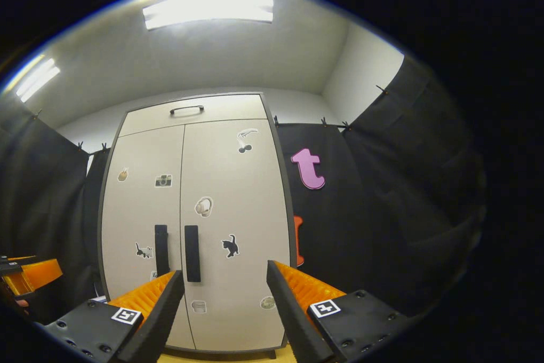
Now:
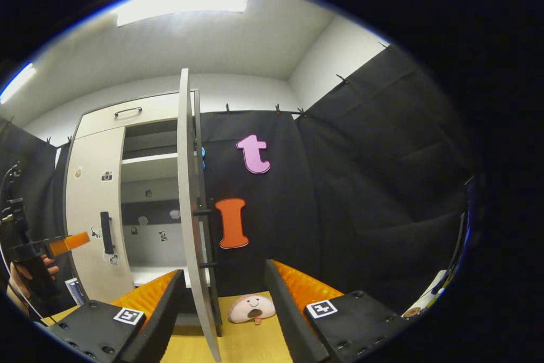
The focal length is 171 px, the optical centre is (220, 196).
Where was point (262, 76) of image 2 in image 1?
[296, 90]
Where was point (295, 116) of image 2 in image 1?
[340, 130]
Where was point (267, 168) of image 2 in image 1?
[322, 183]
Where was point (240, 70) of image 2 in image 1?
[275, 84]
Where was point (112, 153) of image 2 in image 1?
[169, 154]
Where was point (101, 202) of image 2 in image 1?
[154, 210]
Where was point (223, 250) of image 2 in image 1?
hidden
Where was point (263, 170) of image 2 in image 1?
[318, 185]
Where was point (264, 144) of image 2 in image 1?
[317, 158]
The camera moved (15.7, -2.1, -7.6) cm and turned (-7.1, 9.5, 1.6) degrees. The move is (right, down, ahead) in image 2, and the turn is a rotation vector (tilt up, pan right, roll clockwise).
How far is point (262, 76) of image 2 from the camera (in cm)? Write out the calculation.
Same point in image 1: (296, 90)
Lens distortion: too large to triangulate
Estimated depth ~ 199.4 cm
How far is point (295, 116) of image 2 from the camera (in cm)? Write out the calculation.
Same point in image 1: (340, 130)
Lens distortion: too large to triangulate
Estimated depth ~ 115.6 cm
